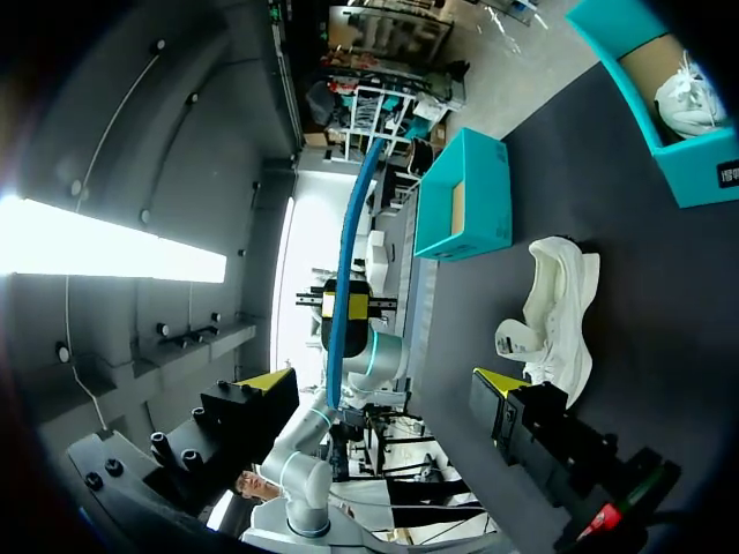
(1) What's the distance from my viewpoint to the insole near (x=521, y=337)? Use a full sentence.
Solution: Looking through the camera, the insole near (x=521, y=337) is about 31cm away.
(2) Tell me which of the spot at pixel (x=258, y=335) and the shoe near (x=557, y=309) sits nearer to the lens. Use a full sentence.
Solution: The spot at pixel (x=258, y=335) and the shoe near (x=557, y=309) differ in depth, and the closer of them is the shoe near (x=557, y=309).
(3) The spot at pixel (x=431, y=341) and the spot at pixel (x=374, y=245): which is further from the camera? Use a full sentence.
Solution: Comparing the spot at pixel (x=374, y=245) and the spot at pixel (x=431, y=341), the more distant object is the spot at pixel (x=374, y=245).
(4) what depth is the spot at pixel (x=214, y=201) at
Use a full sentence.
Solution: Seen from the camera, the spot at pixel (x=214, y=201) lies at a depth of 295cm.
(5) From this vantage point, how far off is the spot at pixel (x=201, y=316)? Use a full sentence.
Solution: The depth of the spot at pixel (x=201, y=316) is 301cm.
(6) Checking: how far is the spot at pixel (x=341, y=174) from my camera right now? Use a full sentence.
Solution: The distance between the lens and the spot at pixel (x=341, y=174) is 481cm.
